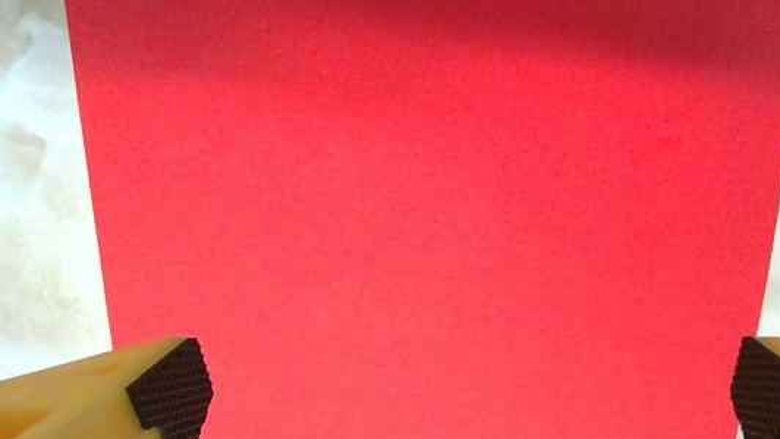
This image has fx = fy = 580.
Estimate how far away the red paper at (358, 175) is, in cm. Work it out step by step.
Actual span ≈ 18.9 cm
Edges: (88, 161), (777, 197)
Span in pixels = sqrt((777 - 88)^2 + (197 - 161)^2) = 690 px
Distance from the camera = focal length * actual span / span in pixels = 580 * 18.9 / 690 = 15.9 cm
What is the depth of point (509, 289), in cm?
16.7
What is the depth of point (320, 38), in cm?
14.6
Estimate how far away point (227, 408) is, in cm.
17.2
